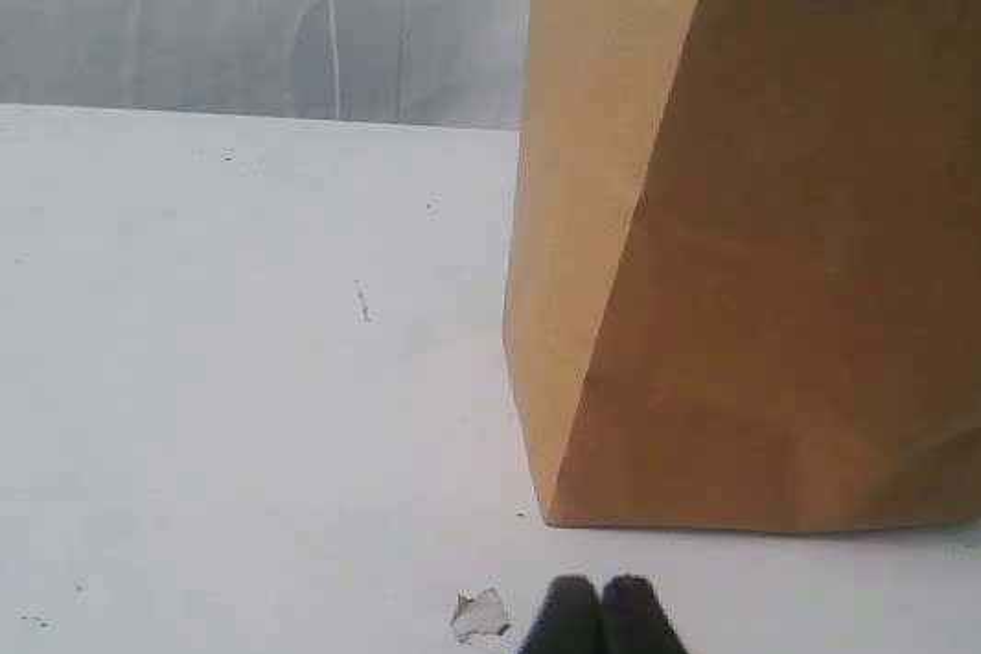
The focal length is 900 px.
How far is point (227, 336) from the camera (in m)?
0.456
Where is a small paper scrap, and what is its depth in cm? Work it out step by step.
Position in the image: (481, 614)
Edges: (451, 622), (506, 609)
Span in the image = √((506 - 451)² + (622 - 609)²) = 57 px
Physical span ≈ 2.1 cm
Distance = focal length × physical span / span in the image = 900 × 2.1 / 57 = 33.2 cm
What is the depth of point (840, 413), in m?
0.357
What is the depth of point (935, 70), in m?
0.274
